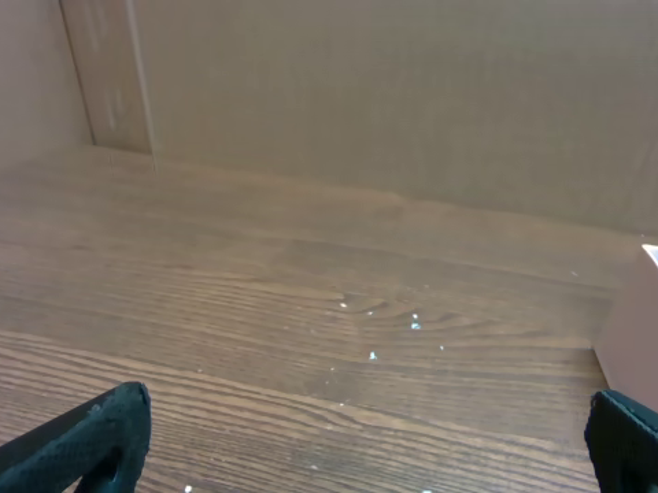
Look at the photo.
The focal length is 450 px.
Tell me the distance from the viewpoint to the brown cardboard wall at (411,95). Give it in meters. 0.531 meters
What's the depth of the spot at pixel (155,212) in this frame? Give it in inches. 20.4 inches
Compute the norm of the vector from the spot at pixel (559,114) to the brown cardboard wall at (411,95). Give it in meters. 0.176 meters
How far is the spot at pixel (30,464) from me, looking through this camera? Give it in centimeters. 6.7 centimeters
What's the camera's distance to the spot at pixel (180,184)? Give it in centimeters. 59.2 centimeters
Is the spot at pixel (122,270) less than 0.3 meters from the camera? No
